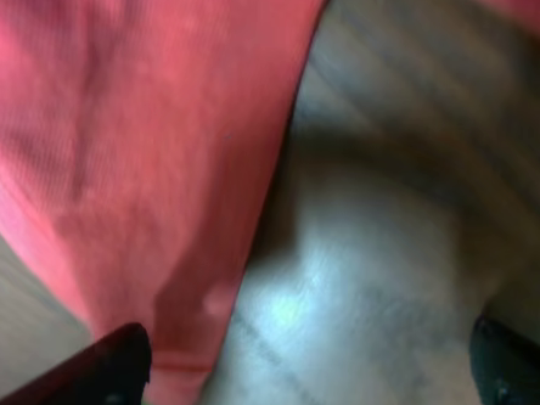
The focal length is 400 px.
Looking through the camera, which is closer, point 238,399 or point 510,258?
point 510,258

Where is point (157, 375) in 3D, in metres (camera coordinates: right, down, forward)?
(-0.033, 0.051, 0.121)

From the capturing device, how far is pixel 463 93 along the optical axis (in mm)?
73

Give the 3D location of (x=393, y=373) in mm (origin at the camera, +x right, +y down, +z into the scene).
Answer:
(32, 45, 100)

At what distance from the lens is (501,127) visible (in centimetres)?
7.3

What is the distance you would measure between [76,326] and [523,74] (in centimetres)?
13.5

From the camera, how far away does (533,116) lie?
7.0cm

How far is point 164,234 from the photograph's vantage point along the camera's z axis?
0.10 meters

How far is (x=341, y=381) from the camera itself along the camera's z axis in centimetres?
10.5

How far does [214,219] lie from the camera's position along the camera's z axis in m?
0.10

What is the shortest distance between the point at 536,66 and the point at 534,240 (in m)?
0.04

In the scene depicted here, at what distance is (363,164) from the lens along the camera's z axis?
0.08m

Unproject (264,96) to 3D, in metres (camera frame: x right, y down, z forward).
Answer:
(-0.001, -0.022, 0.083)

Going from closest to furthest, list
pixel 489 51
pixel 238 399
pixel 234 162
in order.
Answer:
pixel 489 51 < pixel 234 162 < pixel 238 399

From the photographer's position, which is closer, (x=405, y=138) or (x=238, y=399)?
(x=405, y=138)

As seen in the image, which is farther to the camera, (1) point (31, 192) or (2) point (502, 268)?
(1) point (31, 192)

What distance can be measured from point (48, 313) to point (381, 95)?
116 mm

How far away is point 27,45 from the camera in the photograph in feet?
0.30

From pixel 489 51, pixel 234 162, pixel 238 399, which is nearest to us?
pixel 489 51

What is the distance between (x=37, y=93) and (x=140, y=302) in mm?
57

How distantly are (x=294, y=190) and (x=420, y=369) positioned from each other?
0.06 metres

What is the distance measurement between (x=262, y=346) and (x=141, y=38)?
3.18 inches

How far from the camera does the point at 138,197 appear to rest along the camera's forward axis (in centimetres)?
9.9
